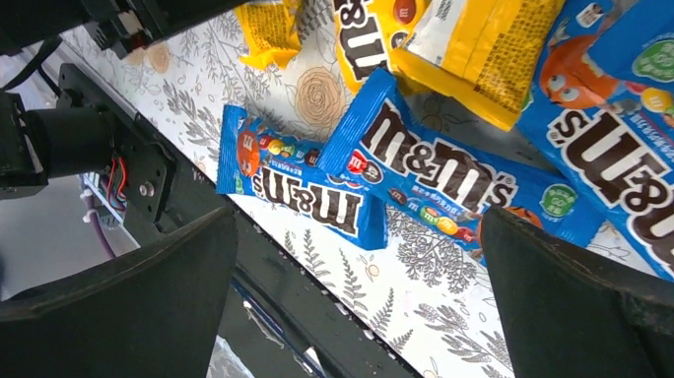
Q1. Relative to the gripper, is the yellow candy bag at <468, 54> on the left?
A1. no

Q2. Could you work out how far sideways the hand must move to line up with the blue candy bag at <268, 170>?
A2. left: 5.9 cm

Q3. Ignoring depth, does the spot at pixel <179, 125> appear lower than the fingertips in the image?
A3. no

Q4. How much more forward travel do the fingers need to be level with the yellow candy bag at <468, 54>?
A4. 7.4 cm

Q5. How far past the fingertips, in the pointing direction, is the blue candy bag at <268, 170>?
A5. 9.1 cm

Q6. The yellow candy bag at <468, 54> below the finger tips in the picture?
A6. no

